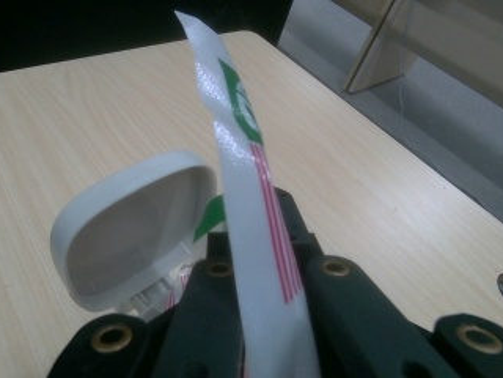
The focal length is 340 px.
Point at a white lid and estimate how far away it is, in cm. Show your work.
Location: (126, 224)
Opposite edges: (60, 273), (212, 179)
Span in the image = sqrt((212 - 60)^2 + (273 - 179)^2) = 179 px
Actual span ≈ 7.0 cm
Distance = focal length * actual span / span in the image = 340 * 7.0 / 179 = 13.3 cm
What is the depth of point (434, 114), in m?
1.944
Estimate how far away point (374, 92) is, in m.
1.973
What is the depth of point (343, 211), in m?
0.377
